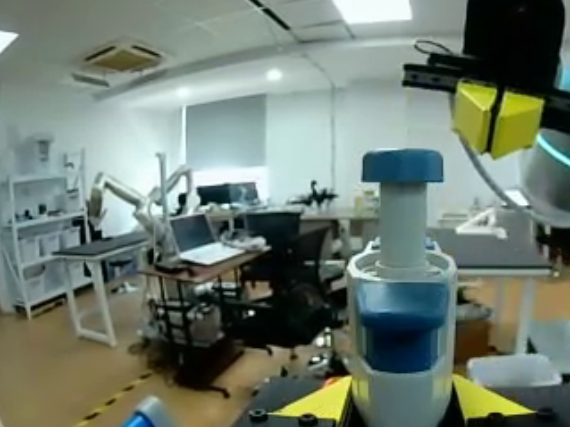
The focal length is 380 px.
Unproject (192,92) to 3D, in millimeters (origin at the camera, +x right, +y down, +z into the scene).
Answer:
(-1456, -1762, 5340)

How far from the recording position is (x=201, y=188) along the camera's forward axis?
608.0 centimetres

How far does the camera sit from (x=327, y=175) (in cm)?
546.6

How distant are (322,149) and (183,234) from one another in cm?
354.0

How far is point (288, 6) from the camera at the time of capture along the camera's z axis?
286.6 cm

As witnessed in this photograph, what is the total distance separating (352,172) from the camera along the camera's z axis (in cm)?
527.1

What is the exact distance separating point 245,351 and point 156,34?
2.901m

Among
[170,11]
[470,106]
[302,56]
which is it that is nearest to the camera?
[470,106]

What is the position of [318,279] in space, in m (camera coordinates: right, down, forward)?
(0.180, 0.359, 2.044)

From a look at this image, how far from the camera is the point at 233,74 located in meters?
4.496

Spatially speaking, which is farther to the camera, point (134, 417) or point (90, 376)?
point (90, 376)

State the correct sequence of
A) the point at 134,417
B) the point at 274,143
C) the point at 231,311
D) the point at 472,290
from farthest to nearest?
the point at 274,143 → the point at 472,290 → the point at 231,311 → the point at 134,417

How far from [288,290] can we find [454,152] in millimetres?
3825

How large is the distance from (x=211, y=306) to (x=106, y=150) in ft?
11.594

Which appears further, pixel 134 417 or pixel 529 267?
pixel 529 267

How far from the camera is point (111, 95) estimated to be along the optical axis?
15.507ft

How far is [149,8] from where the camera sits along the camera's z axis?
2.644 meters

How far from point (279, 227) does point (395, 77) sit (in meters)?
2.690

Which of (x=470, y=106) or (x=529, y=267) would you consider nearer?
(x=470, y=106)

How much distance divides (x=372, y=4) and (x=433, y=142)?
2649 mm

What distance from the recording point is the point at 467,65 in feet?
0.710

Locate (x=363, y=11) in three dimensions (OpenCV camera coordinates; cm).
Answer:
(54.2, -168.6, 279.9)

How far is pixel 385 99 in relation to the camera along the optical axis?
500.6 centimetres
